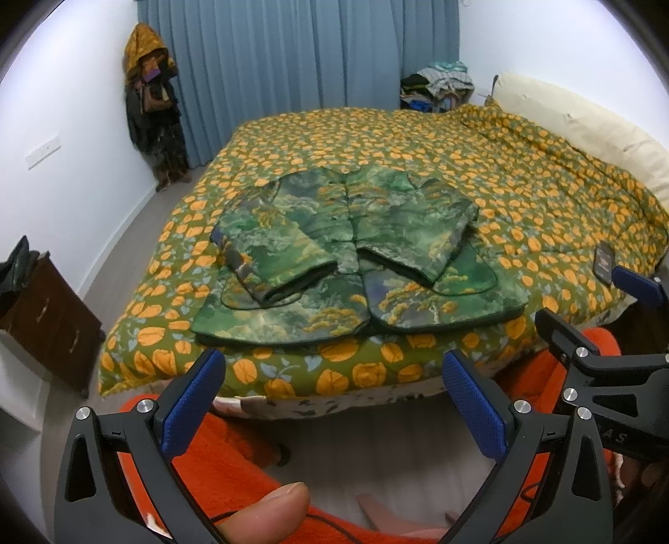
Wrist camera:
- how far between point 312,213 and point 293,330
Answer in cm.
- approximately 33.4cm
- distance camera the green jacket at 356,260
Answer in cm.
- approximately 44.0cm
- Tell me the distance between the camera and point 293,330. Answer in cm.
- approximately 33.6cm
- I want to know how far point 312,213 is from the camera. Answer in cm.
- approximately 58.8cm
- What's the depth to the orange-leaf quilt at 522,188? Answer in cm.
- approximately 72.6cm
- How far is point 414,325 away from the orange-leaf quilt at 522,188? Answer in cm.
- approximately 82.5cm
